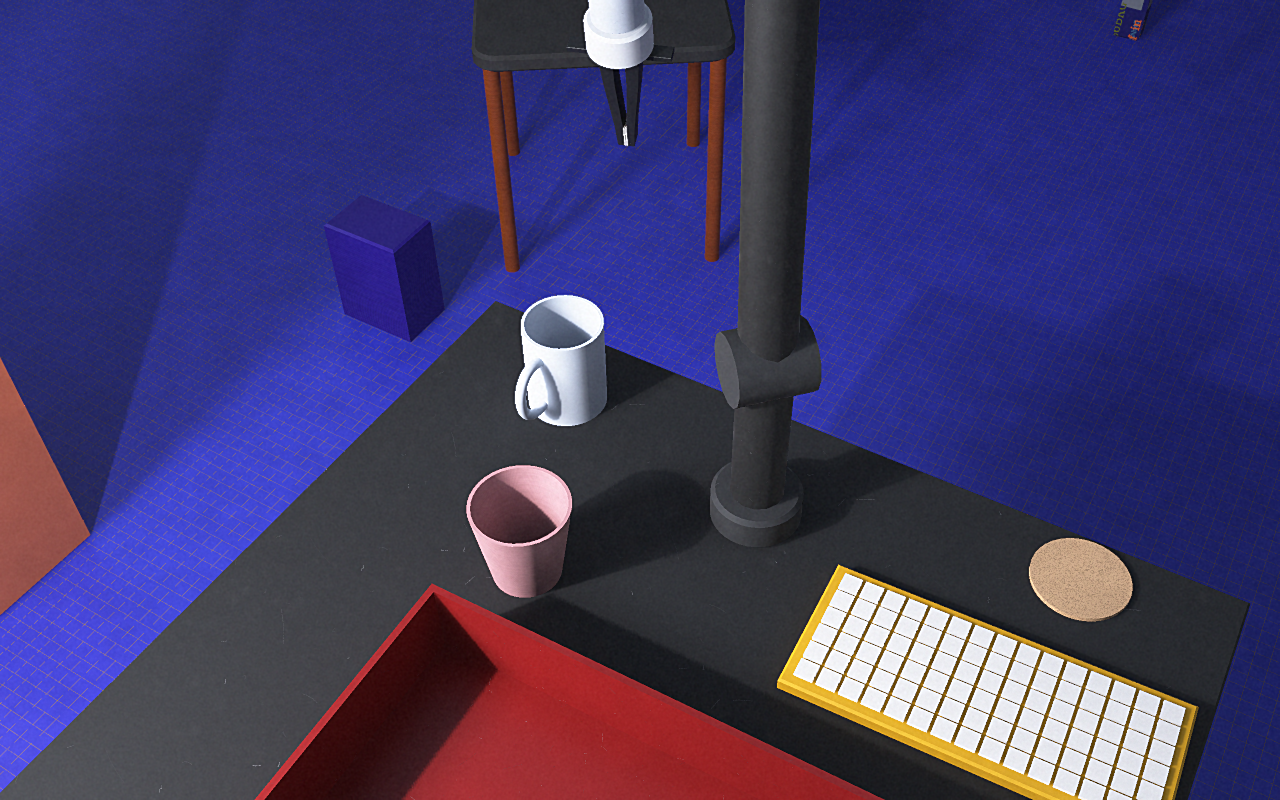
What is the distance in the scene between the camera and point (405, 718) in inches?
40.21

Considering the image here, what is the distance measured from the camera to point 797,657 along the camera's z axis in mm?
1043

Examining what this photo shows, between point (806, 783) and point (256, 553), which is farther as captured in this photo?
point (256, 553)

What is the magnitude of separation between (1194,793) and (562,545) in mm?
1071

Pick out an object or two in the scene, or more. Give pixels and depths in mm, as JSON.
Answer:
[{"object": "keyboard", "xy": [986, 697], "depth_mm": 1011}, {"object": "cup", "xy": [520, 519], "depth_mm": 1126}]

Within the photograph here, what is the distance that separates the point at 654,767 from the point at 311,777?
0.838ft

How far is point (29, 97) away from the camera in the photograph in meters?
2.892

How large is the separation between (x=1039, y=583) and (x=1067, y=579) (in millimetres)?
25

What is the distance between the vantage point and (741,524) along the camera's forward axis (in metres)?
1.117

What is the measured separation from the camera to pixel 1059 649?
1.061m

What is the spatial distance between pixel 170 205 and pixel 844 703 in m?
2.039

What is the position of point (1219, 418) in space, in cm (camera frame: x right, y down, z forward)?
(96.6, 3.1, 215.2)

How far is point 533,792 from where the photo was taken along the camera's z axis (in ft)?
3.200

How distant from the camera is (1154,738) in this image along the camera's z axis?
0.988 meters

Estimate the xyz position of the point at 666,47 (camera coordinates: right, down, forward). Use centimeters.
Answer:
(2.6, -34.2, 125.1)

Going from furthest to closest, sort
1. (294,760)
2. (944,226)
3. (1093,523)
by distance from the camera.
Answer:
(944,226) > (1093,523) > (294,760)

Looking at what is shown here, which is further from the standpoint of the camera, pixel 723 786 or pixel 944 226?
pixel 944 226

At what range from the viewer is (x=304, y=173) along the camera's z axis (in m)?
2.675
